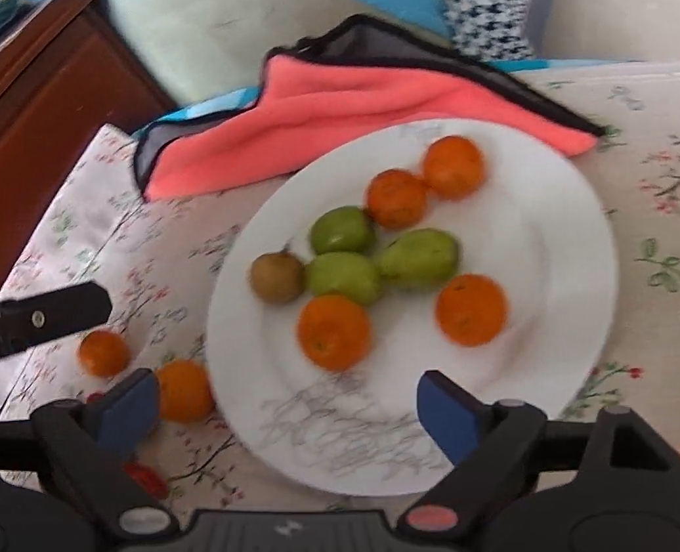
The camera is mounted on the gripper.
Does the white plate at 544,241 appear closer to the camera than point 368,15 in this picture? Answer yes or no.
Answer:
yes
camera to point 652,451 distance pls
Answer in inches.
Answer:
approx. 2.8 in
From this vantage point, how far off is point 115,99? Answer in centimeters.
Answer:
approx. 44.1 cm
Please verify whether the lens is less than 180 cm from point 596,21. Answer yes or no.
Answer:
yes
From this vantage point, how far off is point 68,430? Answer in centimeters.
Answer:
approx. 7.4 cm
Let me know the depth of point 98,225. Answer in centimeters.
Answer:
approx. 39.2 cm
